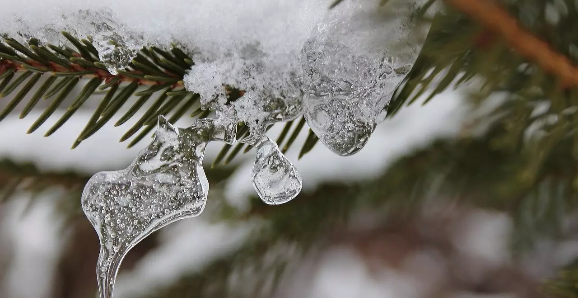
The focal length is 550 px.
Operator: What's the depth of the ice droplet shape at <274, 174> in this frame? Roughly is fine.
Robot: ~130 mm.
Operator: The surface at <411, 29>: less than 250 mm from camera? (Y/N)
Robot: Y.
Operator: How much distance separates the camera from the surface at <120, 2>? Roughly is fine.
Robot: ~121 mm.
